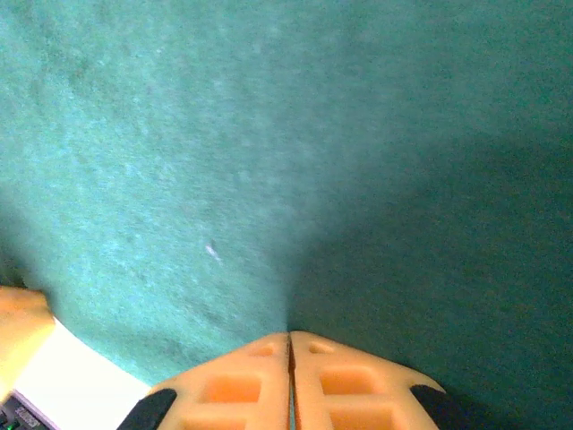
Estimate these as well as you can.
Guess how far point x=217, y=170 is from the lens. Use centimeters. In camera coordinates, point x=217, y=170 has a depth of 9.1 centimetres.
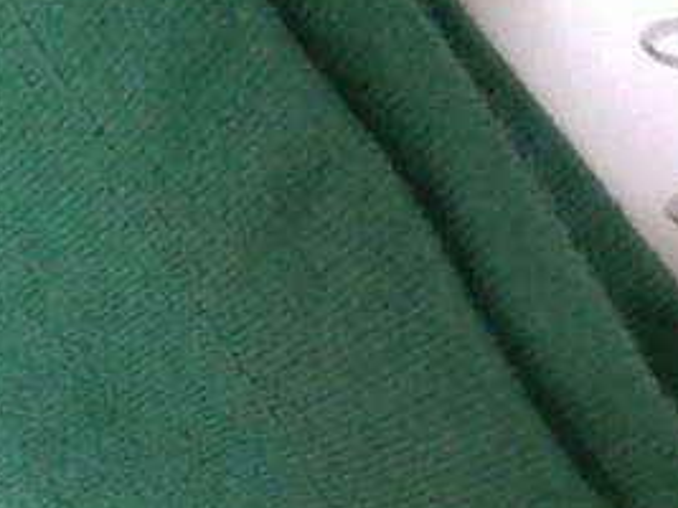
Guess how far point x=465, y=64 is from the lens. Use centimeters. In camera coordinates, point x=465, y=64 has a depth of 7.2 centimetres.
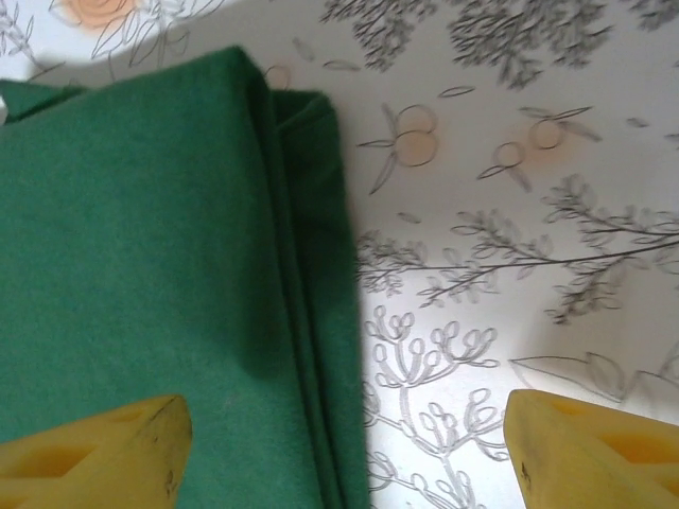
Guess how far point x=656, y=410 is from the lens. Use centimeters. In camera coordinates, point x=656, y=410 has a depth of 9.5 centimetres.
